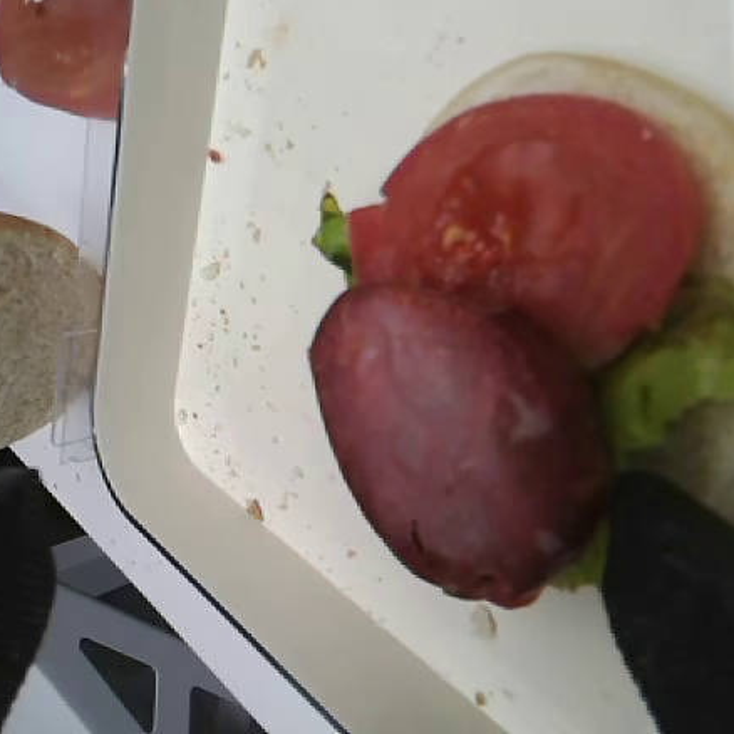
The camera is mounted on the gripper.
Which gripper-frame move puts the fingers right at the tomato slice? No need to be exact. To touch the tomato slice, the robot must shift its gripper 34 millimeters right, 40 millimeters up and 27 millimeters forward.
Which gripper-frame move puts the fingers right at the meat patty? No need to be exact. To touch the meat patty, the robot must shift its gripper 21 millimeters right, 7 millimeters up and 14 millimeters forward.
